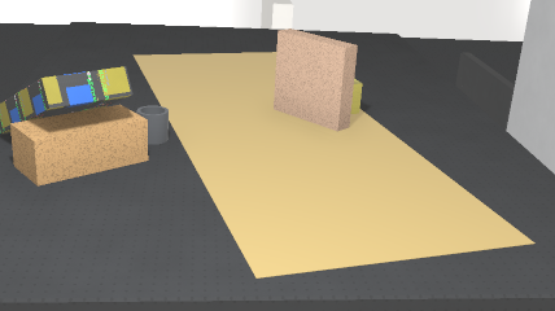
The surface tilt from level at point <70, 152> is 90 deg.
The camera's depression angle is 22 deg.
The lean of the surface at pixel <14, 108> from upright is 0 deg.
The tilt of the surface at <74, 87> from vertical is 27 deg.
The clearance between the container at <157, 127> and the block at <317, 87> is 17 cm.
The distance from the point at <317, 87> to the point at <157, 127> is 20 cm.
